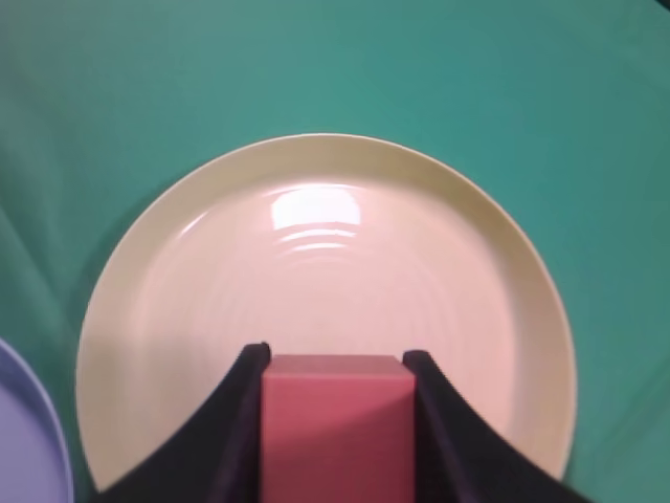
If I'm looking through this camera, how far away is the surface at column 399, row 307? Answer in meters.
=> 0.249 m
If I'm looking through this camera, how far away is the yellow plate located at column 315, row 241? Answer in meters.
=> 0.266 m
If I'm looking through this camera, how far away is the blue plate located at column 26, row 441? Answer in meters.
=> 0.216 m
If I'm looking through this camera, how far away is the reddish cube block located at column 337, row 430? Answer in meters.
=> 0.095 m
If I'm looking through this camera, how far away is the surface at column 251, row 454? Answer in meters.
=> 0.084 m
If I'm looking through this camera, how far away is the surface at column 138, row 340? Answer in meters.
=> 0.236 m
